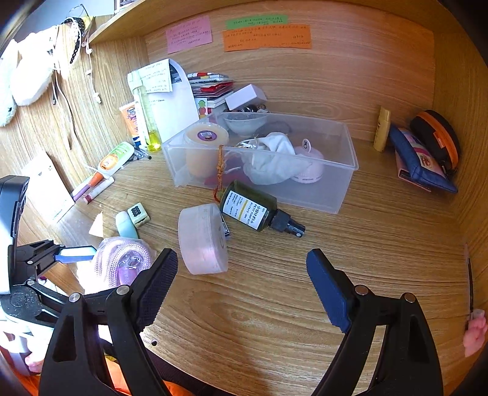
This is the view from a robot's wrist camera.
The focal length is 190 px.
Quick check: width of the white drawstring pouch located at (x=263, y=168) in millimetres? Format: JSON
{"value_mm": 64}
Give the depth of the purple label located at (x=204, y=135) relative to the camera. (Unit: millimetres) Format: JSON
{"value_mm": 257}
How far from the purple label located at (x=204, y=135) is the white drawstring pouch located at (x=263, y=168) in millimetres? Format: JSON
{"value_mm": 107}
